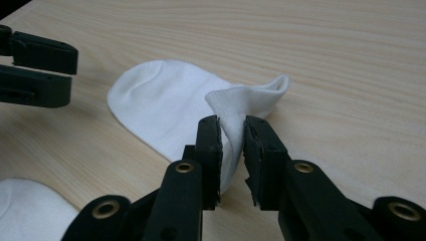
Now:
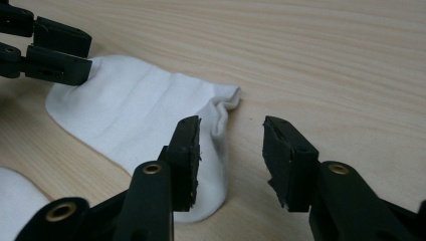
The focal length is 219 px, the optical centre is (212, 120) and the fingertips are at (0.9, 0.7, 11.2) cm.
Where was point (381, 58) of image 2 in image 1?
[388, 73]
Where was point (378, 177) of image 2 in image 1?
[395, 184]
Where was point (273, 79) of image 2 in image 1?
[289, 94]
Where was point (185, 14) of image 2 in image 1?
[199, 33]
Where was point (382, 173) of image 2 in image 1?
[398, 180]
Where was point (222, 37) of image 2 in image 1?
[236, 54]
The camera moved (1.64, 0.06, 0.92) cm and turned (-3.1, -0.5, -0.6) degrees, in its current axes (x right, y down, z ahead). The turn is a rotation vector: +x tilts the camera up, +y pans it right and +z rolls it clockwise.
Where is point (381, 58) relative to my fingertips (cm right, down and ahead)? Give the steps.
In image 1: (388, 73)
Lens distortion: small
Without the rotation = (388, 73) rotated by (3.1, 0.5, 0.6) degrees = (394, 62)
Parallax in x = 394 − 381 = 13 px
Pixels from centre = 394 − 212 = 182 px
Depth = (focal length × move right − pixels from centre × move ahead) / parallax = (219 × 1.64 − 182 × 0.92) / 13 = (359.16 − 167.44) / 13 = 191.72 / 13 = 14.7 cm
Right of the camera = (x − centre x) × depth / focal length = (381 − 212) × 14.7 / 219 = 11.3 cm
Down from the camera = (y − centre y) × depth / focal length = (58 − 120) × 14.7 / 219 = -4.2 cm
From the fingertips = (right, down, depth) − fingertips = (11.3, -4.2, 14.7) − (0.9, 0.7, 11.2) = (10.4, -4.9, 3.5) cm
Between the fingers? no
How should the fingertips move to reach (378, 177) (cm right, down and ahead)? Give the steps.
In image 1: (395, 184)
Lens distortion: small
Without the rotation = (395, 184) rotated by (3.1, 0.5, 0.6) degrees = (395, 174)
Parallax in x = 395 − 378 = 17 px
Pixels from centre = 395 − 212 = 183 px
Depth = (focal length × move right − pixels from centre × move ahead) / parallax = (219 × 1.64 − 183 × 0.92) / 17 = (359.16 − 168.36) / 17 = 190.8 / 17 = 11.2 cm
Right of the camera = (x − centre x) × depth / focal length = (378 − 212) × 11.2 / 219 = 8.5 cm
Down from the camera = (y − centre y) × depth / focal length = (177 − 120) × 11.2 / 219 = 2.9 cm
From the fingertips = (right, down, depth) − fingertips = (8.5, 2.9, 11.2) − (0.9, 0.7, 11.2) = (7.6, 2.2, 0.0) cm
Between the fingers? no
